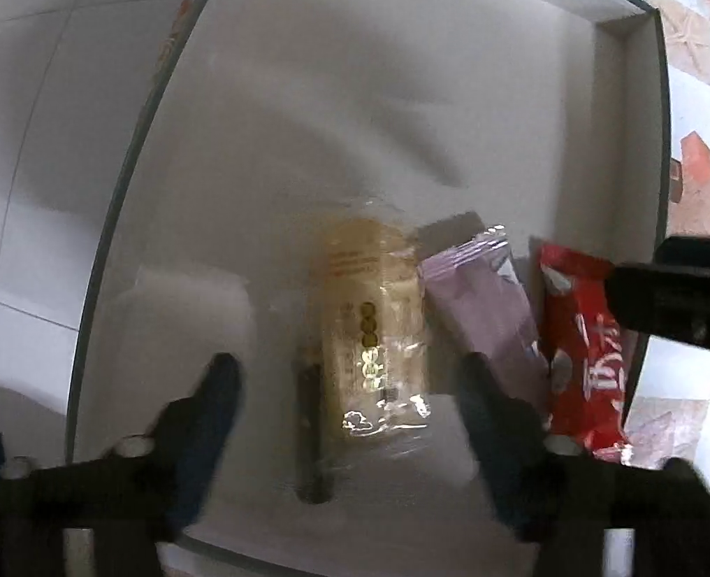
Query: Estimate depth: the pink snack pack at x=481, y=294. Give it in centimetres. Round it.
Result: 15 cm.
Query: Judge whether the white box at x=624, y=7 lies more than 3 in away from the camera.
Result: Yes.
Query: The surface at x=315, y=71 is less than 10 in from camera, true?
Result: Yes.
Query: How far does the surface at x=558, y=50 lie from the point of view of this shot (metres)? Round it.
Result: 0.17 m.
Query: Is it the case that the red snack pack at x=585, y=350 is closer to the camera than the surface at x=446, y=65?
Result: Yes.
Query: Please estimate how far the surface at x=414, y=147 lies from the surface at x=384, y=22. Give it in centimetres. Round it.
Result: 6 cm.
